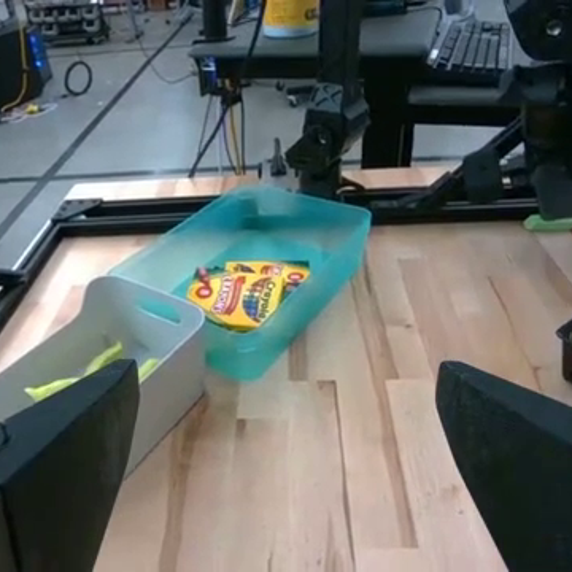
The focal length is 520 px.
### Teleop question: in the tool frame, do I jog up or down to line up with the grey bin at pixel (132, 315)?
down

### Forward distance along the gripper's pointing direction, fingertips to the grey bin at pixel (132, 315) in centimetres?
36.9 centimetres

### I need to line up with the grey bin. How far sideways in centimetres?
left by 11.8 centimetres

